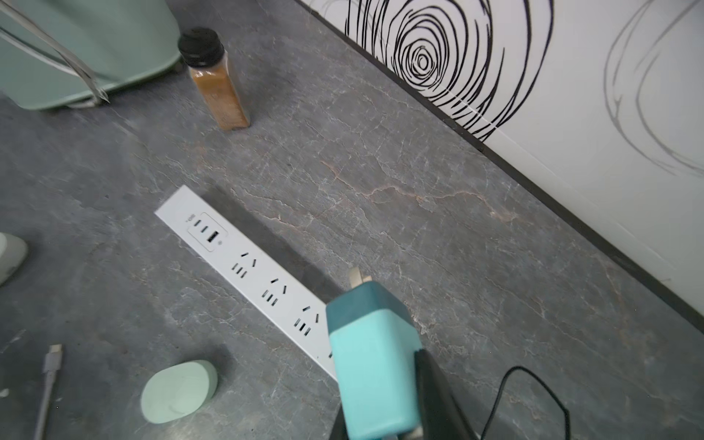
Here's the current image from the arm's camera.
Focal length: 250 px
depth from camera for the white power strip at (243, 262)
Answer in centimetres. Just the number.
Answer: 21.6
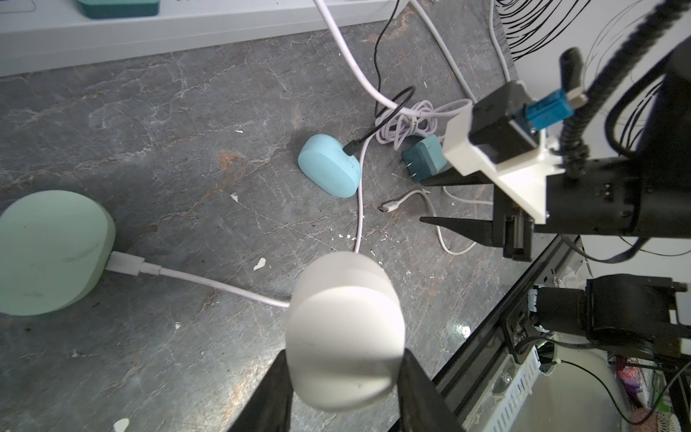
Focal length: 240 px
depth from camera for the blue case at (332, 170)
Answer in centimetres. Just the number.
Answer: 20.5
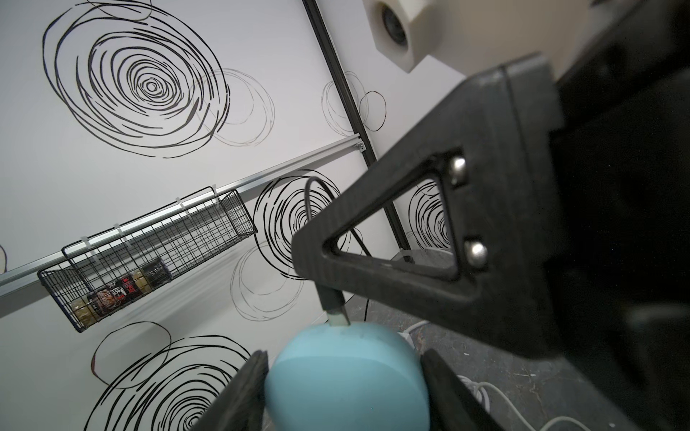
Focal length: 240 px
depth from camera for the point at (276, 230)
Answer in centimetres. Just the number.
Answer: 67.9
